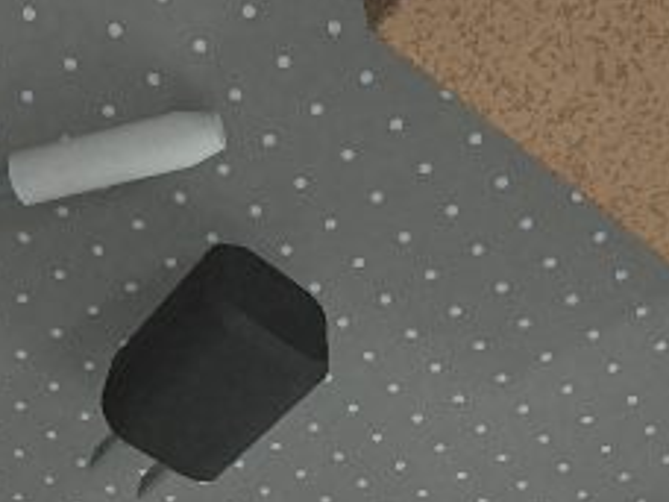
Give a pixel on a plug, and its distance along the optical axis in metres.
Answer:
(212, 368), 0.167 metres

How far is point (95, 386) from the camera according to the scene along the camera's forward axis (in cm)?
20.5

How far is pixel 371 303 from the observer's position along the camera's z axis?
195 millimetres

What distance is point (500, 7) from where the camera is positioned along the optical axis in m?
0.142

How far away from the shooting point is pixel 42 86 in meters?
0.169

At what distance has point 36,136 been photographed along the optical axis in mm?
174

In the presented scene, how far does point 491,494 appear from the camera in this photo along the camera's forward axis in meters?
0.225
